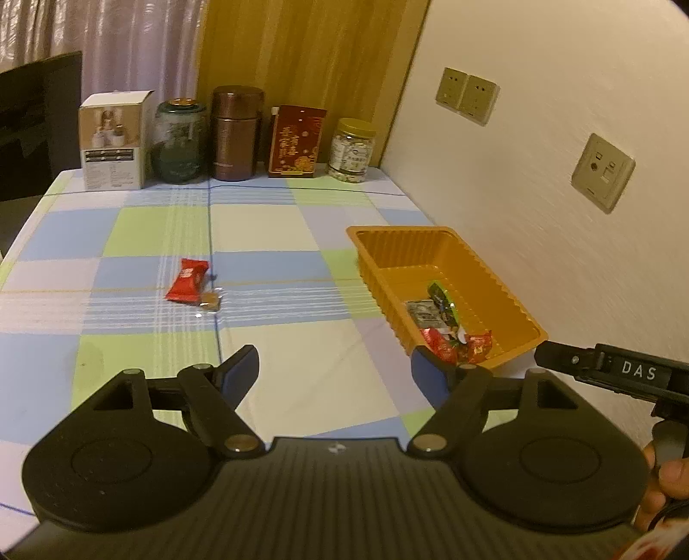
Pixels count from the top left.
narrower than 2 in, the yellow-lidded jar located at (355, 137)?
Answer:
nope
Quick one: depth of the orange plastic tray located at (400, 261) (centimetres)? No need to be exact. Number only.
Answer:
52
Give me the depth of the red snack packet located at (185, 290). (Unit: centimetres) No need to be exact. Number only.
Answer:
37
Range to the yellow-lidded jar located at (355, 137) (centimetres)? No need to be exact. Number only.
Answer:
68
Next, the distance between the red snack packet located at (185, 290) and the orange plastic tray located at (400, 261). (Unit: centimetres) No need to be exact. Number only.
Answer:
33
